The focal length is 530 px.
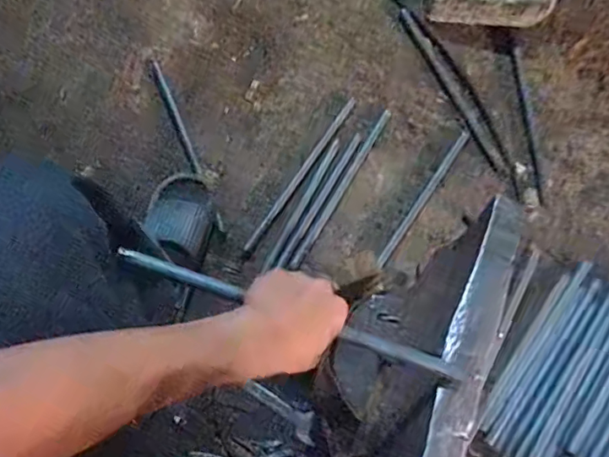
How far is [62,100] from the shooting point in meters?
0.878

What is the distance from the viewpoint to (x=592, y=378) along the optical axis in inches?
35.22

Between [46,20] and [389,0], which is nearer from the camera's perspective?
[46,20]

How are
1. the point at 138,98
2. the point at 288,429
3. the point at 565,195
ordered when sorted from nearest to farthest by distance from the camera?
the point at 288,429
the point at 138,98
the point at 565,195

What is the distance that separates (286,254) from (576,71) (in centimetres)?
64.5

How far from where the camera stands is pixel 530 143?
1.034 m

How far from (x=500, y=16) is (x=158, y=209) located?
27.14 inches

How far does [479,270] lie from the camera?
0.574 metres

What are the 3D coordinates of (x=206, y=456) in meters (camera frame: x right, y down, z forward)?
(-0.149, 0.346, 0.776)

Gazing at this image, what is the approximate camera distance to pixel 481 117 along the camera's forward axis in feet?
3.390

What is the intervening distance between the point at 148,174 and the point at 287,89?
29.9 centimetres

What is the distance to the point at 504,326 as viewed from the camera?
2.907ft

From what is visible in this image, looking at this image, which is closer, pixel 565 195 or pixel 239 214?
pixel 239 214

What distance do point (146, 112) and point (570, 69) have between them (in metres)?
0.776

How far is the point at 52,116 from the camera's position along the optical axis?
2.847 ft

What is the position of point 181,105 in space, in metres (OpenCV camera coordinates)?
(-0.221, -0.218, 0.930)

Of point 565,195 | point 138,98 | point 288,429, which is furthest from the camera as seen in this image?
point 565,195

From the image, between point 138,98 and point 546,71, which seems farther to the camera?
point 546,71

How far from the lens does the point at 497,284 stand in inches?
22.54

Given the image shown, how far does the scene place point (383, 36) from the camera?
3.373ft

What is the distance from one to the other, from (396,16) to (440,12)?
0.245 ft

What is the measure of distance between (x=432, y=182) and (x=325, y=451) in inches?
19.02

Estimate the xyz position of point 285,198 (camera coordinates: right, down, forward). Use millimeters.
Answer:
(-36, -50, 911)
